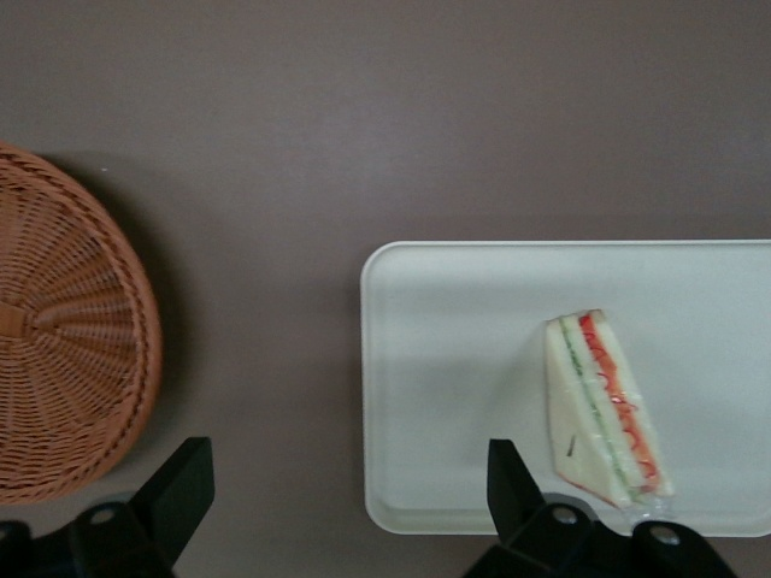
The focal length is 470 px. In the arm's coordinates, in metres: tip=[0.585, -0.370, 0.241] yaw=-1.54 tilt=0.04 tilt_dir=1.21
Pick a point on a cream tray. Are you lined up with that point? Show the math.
Cream tray: at (458, 361)
Where the gripper would land: (383, 315)
Gap right in the picture ≈ 0.065 m
Gap up in the picture ≈ -0.041 m
Picture right, in the arm's axes = (cos(yaw), sin(yaw)) = (cos(-1.54), sin(-1.54)) = (0.031, -1.000)
Picture up, in the arm's axes = (-sin(yaw), cos(yaw)) = (1.000, 0.031)
Move = gap right × picture right + gap up × picture up = 0.065 × (0.031, -1.000) + (-0.041) × (1.000, 0.031) = (-0.039, -0.066) m
Target = tip + move = (0.585, -0.370) + (-0.039, -0.066) = (0.546, -0.436) m
Length of the move = √((-0.039)² + (-0.066)²) = 0.077 m
Lined up (within 0.02 m)? 0.077 ≥ 0.02, so no
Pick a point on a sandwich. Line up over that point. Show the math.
Sandwich: at (602, 403)
Where the gripper would land: (383, 315)
Gap right in the picture ≈ 0.163 m
Gap up in the picture ≈ -0.055 m
Picture right, in the arm's axes = (cos(yaw), sin(yaw)) = (cos(-1.54), sin(-1.54)) = (0.031, -1.000)
Picture up, in the arm's axes = (-sin(yaw), cos(yaw)) = (1.000, 0.031)
Move = gap right × picture right + gap up × picture up = 0.163 × (0.031, -1.000) + (-0.055) × (1.000, 0.031) = (-0.050, -0.165) m
Target = tip + move = (0.585, -0.370) + (-0.050, -0.165) = (0.535, -0.535) m
Length of the move = √((-0.050)² + (-0.165)²) = 0.172 m
Lined up already (within 0.02 m)? 0.172 ≥ 0.02, so no
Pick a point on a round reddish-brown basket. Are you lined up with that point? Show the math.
Round reddish-brown basket: at (60, 361)
Where the gripper would land: (383, 315)
Gap right in the picture ≈ -0.275 m
Gap up in the picture ≈ -0.038 m
Picture right, in the arm's axes = (cos(yaw), sin(yaw)) = (cos(-1.54), sin(-1.54)) = (0.031, -1.000)
Picture up, in the arm's axes = (-sin(yaw), cos(yaw)) = (1.000, 0.031)
Move = gap right × picture right + gap up × picture up = -0.275 × (0.031, -1.000) + (-0.038) × (1.000, 0.031) = (-0.047, 0.274) m
Target = tip + move = (0.585, -0.370) + (-0.047, 0.274) = (0.538, -0.096) m
Length of the move = √((-0.047)² + 0.274²) = 0.278 m
Lined up (within 0.02 m)? 0.278 ≥ 0.02, so no
